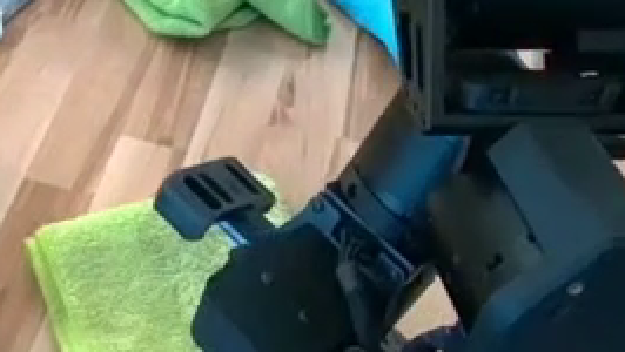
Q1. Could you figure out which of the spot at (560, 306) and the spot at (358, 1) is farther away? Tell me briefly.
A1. Probably the spot at (358, 1).

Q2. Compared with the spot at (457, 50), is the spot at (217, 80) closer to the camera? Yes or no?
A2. No.

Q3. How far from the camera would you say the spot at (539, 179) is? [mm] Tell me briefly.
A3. I'd say 231 mm.

